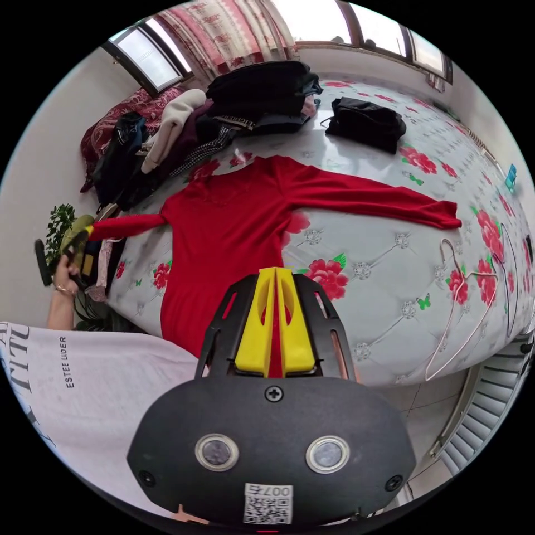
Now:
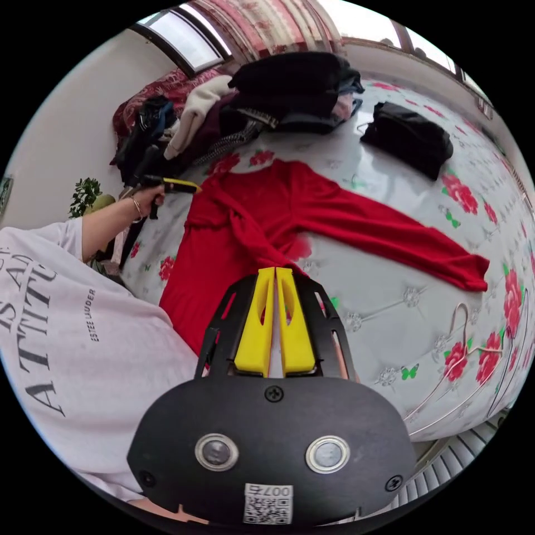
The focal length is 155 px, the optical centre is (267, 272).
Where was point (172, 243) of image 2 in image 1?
[163, 250]
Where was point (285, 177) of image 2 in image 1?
[268, 169]
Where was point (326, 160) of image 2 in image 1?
[300, 152]
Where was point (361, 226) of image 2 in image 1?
[345, 195]
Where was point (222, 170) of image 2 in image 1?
[203, 175]
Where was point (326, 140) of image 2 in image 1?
[296, 137]
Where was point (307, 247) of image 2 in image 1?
[305, 220]
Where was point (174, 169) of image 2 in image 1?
[151, 182]
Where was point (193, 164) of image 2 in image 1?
[170, 176]
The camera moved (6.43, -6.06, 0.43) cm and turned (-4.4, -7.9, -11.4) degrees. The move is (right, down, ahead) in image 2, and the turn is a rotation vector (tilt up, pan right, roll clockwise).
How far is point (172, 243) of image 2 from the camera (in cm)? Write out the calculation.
Match in image 1: (163, 250)
Lens distortion: too large to triangulate
Depth by eye ≈ 42.1 cm
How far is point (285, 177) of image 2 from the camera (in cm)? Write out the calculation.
Match in image 1: (268, 169)
Lens distortion: too large to triangulate
Depth by eye ≈ 31.7 cm
